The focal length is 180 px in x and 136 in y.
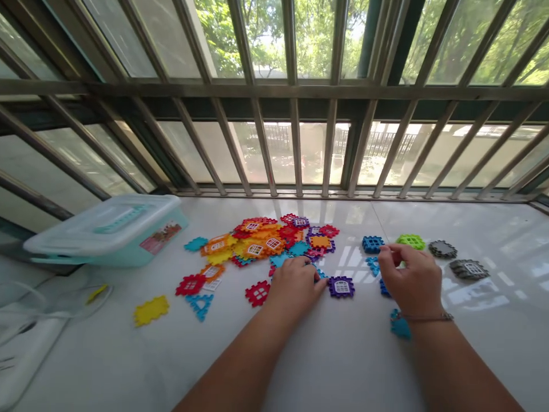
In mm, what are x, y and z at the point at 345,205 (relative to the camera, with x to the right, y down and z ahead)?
(327, -1, 764)

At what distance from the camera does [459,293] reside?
0.96m

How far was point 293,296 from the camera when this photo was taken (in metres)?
0.29

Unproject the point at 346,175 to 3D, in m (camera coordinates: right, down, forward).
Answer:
(0.270, -0.152, 0.624)

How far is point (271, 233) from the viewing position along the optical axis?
50.5 cm

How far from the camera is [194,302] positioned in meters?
0.40

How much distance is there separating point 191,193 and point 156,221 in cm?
29.2

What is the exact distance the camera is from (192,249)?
20.82 inches

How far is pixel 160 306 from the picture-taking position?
16.14 inches

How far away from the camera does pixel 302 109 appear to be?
0.61m

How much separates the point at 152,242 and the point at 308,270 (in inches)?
16.07

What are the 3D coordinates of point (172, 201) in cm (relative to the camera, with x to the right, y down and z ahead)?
(-27.0, -1.4, 56.2)

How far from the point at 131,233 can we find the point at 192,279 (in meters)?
0.19

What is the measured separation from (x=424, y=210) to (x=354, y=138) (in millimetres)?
484

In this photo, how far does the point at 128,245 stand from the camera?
1.501ft

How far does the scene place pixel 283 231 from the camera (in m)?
0.54

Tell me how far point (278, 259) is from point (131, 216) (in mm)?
369
